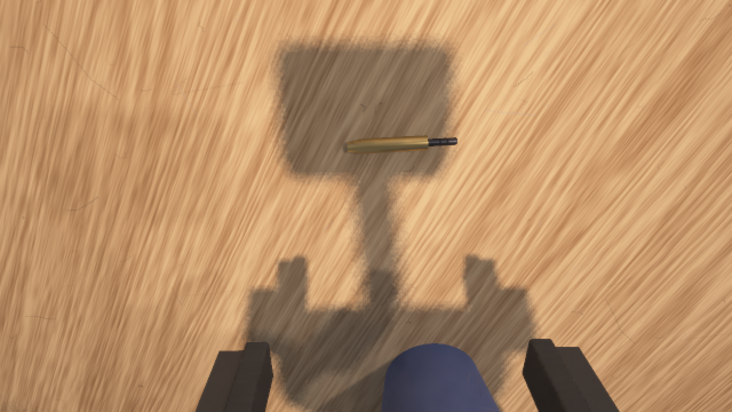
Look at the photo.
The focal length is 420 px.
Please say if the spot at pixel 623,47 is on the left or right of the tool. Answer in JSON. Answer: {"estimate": "right"}
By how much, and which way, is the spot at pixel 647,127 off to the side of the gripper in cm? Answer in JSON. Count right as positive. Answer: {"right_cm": 12.5}
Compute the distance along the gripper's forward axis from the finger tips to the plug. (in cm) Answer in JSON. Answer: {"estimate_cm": 9.9}
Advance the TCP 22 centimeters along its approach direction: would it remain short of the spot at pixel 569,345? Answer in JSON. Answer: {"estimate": false}
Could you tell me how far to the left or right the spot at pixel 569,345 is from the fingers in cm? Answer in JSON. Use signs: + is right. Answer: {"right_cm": 11.3}
